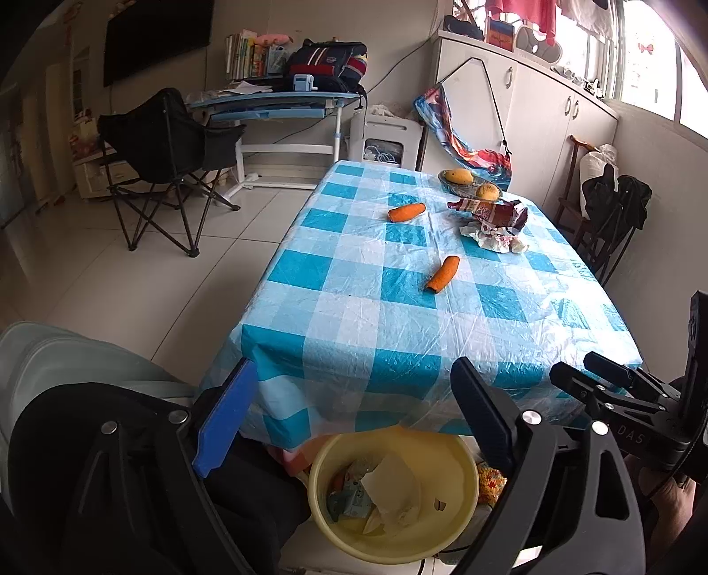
quick check: point [294, 208] or point [509, 434] closer to cam?
Point [509, 434]
Quick check: how far is point [295, 159] from point [509, 434]?
170.6cm
Compare the depth of point [222, 289] and point [374, 468]; which is closer to the camera?
Point [374, 468]
